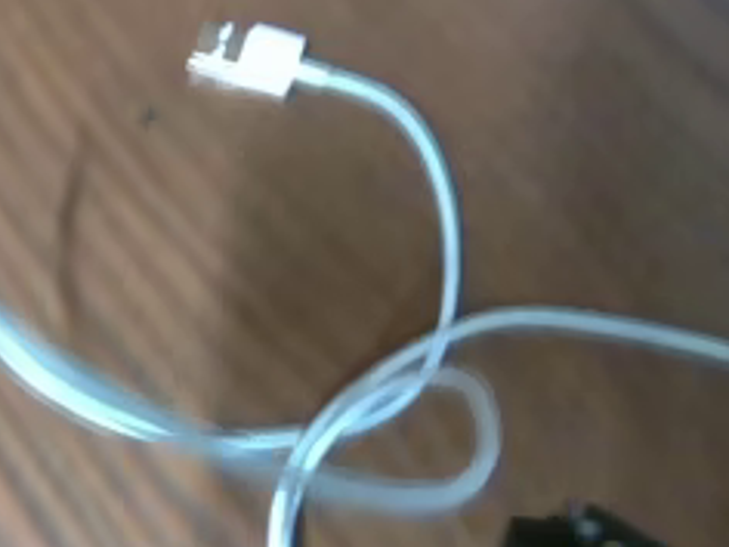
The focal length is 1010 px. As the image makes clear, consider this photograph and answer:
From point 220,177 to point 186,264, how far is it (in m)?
0.023

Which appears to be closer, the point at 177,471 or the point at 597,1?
the point at 177,471

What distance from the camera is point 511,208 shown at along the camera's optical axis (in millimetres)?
251

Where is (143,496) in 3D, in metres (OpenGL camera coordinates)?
(-0.049, -0.049, -0.220)

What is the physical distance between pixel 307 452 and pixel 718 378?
92 millimetres

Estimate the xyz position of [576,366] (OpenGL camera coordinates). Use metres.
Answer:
(0.045, -0.020, -0.242)

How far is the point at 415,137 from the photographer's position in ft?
0.829

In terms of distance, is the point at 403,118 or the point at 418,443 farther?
the point at 403,118

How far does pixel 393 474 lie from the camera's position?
0.753 feet

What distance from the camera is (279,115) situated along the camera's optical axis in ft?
0.821

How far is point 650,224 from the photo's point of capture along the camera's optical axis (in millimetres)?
254

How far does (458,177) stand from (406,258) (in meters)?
0.024

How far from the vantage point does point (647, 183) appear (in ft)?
0.845

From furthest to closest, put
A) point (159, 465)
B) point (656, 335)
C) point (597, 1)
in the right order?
1. point (597, 1)
2. point (656, 335)
3. point (159, 465)

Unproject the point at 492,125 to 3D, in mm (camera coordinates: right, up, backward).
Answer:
(30, 36, -257)

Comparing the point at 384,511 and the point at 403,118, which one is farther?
the point at 403,118

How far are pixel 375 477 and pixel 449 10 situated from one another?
11.9cm

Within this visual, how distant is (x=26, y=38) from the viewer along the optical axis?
0.812 feet

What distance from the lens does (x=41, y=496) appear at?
21.7 centimetres

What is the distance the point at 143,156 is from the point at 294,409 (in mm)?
71

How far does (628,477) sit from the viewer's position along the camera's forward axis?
0.237 m

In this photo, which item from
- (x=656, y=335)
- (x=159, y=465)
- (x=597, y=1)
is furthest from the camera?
(x=597, y=1)

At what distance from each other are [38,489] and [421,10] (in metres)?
0.152
